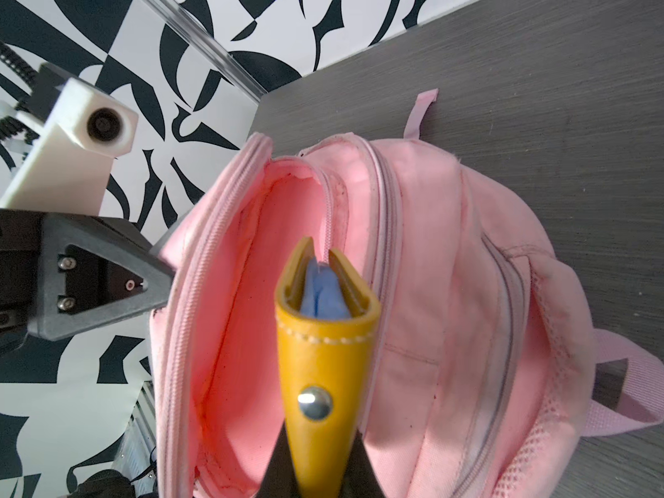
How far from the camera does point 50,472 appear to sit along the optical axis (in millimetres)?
528

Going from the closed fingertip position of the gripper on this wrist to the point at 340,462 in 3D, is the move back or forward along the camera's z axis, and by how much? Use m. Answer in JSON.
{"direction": "back", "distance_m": 0.042}

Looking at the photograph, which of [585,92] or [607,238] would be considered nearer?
[607,238]

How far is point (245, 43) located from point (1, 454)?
88.6cm

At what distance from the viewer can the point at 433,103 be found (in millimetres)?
363

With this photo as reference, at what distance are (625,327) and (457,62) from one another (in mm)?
316

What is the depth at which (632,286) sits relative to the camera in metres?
0.205

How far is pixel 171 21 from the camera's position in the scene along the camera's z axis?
0.584 m

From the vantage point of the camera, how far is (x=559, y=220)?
24.2 centimetres

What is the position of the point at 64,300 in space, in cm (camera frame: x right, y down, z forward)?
(-14.5, 2.6, 14.4)

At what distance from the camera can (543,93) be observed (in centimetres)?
28.3

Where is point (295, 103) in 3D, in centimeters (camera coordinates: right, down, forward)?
(-8.1, -28.9, 59.3)

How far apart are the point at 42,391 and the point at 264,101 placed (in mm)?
735

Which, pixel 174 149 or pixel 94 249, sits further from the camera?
pixel 174 149

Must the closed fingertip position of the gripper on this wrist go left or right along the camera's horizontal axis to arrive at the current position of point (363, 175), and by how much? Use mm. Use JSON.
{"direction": "right", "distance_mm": 19}

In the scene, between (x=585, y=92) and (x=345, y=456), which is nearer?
(x=345, y=456)

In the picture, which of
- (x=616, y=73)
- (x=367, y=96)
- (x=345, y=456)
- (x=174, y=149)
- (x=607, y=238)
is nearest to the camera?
(x=345, y=456)

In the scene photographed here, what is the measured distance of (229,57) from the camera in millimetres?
661

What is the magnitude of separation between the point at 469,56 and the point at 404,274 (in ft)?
1.159

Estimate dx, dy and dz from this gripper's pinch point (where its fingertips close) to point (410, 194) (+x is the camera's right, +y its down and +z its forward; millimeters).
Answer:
(41, -75, 38)

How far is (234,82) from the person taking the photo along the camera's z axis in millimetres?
697

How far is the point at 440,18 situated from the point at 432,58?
0.213ft

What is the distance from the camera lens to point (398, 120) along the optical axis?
392 mm

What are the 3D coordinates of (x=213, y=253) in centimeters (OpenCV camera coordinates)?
(-4.8, 0.2, 11.1)

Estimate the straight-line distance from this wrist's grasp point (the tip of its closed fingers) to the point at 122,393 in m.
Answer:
0.731

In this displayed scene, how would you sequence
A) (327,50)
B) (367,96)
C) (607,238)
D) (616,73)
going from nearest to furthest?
1. (607,238)
2. (616,73)
3. (367,96)
4. (327,50)
